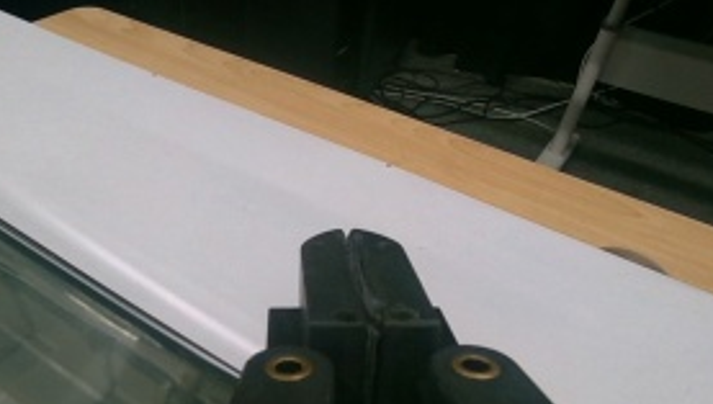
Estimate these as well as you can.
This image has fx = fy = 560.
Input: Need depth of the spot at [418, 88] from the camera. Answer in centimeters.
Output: 194.9 centimetres
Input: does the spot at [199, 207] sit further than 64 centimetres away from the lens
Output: No
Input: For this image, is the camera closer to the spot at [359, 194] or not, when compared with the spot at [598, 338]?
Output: No
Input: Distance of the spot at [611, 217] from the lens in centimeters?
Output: 38.5 centimetres
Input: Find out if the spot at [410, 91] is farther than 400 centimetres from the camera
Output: No
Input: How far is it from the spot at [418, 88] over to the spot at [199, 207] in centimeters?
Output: 170.8 centimetres
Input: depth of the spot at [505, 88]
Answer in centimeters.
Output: 202.3 centimetres
